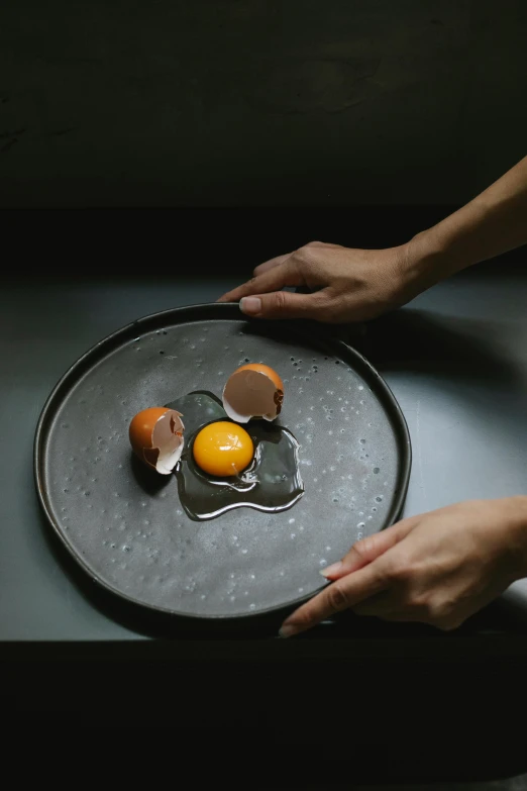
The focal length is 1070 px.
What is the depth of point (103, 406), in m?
0.790
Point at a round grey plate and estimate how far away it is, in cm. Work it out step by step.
Pixel: (243, 537)
Endpoints: (37, 477), (410, 453)
Span in pixels = sqrt((410 - 37)^2 + (477 - 453)^2) = 374 px
Real span ≈ 26.3 cm
Distance = focal length * real span / span in pixels = 1070 * 26.3 / 374 = 75.2 cm
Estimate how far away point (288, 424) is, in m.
0.782
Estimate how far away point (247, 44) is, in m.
0.847
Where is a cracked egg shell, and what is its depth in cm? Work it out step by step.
Pixel: (253, 393)
Endpoints: (224, 408), (281, 379)
Span in pixels = sqrt((281 - 224)^2 + (408 - 379)^2) = 64 px
Real span ≈ 4.6 cm
Distance = focal length * real span / span in pixels = 1070 * 4.6 / 64 = 76.9 cm
